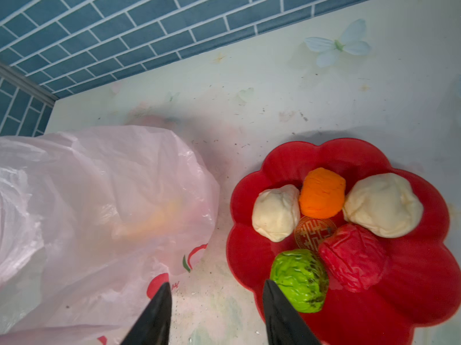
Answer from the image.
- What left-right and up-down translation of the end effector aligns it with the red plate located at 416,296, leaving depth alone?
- 22.3 cm to the right and 11.4 cm down.
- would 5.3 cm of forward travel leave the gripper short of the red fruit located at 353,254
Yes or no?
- yes
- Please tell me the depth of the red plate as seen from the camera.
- Maybe 21.2 cm.
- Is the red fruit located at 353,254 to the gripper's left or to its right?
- Easy: right.
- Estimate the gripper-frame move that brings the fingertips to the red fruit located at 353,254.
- The gripper should go 15.7 cm to the right, 8.1 cm down and 9.7 cm forward.
